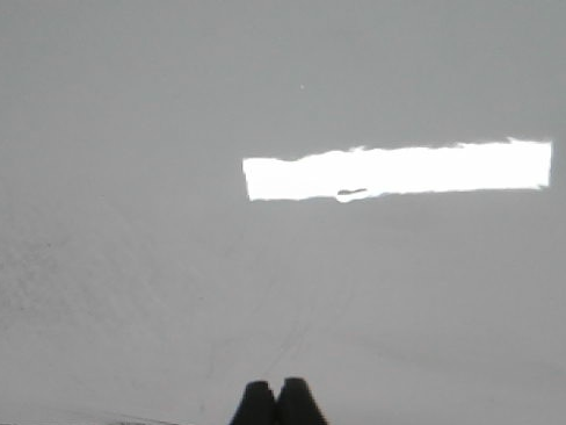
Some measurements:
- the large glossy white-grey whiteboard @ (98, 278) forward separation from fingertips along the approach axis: 20.9 cm
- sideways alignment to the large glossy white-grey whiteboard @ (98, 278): Left by 10.1 cm
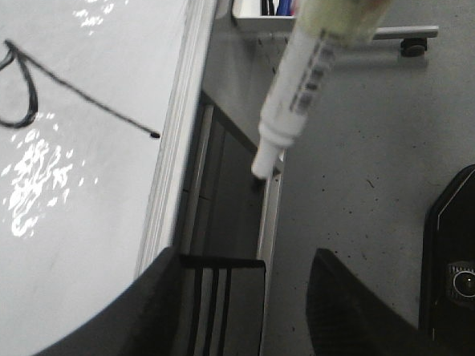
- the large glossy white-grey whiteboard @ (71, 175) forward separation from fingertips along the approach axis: 12.3 cm
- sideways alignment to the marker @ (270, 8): Right by 3.5 cm
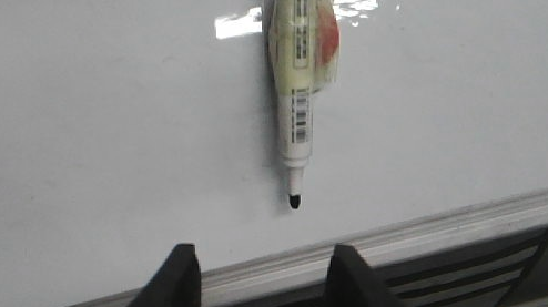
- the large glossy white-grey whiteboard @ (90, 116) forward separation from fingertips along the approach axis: 12.1 cm
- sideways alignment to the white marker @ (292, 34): Right by 1.3 cm
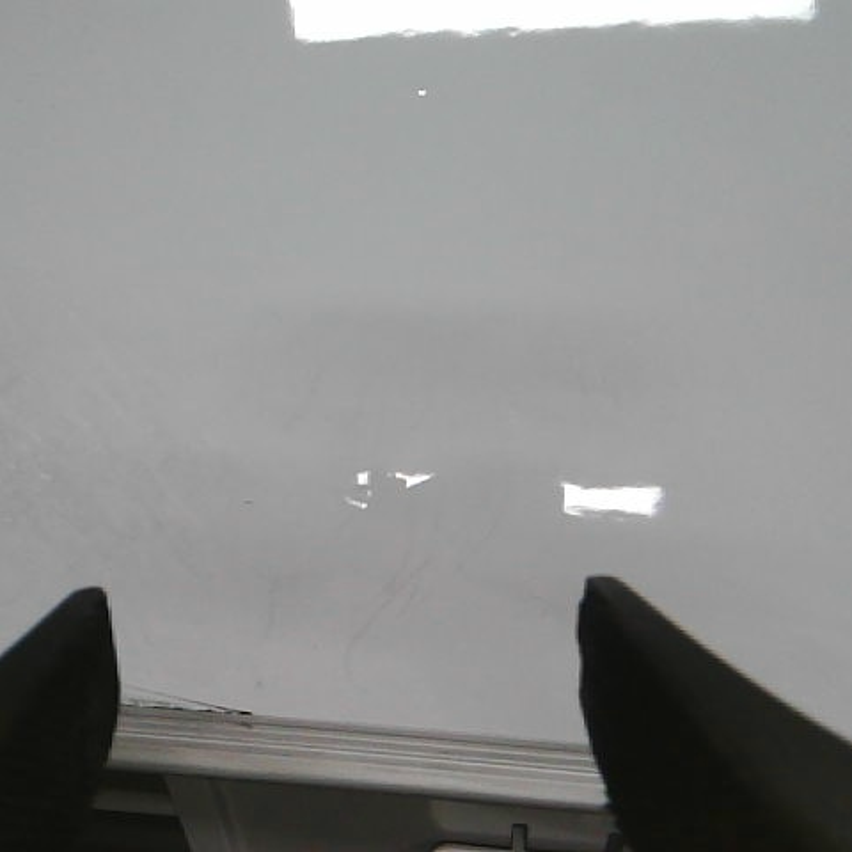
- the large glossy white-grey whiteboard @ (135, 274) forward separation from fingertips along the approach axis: 19.0 cm
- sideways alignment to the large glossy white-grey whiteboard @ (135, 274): Left by 6.8 cm
